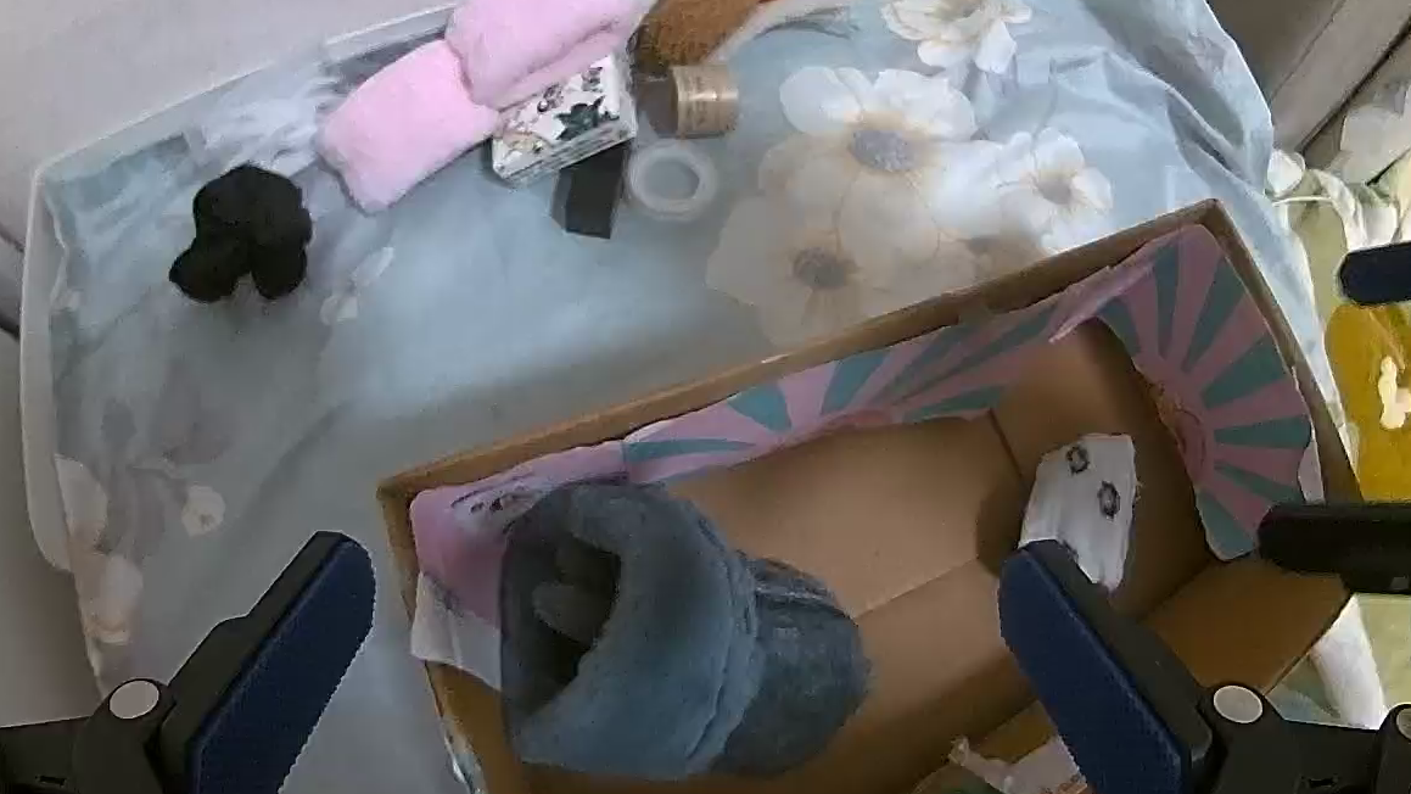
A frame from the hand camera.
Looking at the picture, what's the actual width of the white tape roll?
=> ~4.2 centimeters
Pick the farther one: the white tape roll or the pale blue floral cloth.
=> The pale blue floral cloth
